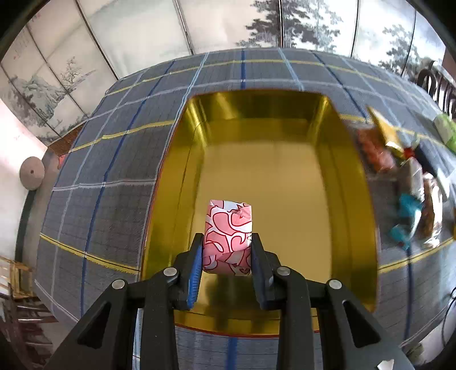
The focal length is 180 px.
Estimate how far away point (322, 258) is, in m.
0.137
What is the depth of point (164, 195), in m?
0.146
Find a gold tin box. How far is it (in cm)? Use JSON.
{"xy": [353, 176], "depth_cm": 13.2}
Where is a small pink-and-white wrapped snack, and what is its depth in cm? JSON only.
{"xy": [228, 228], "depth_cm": 10.8}
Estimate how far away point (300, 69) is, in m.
0.286
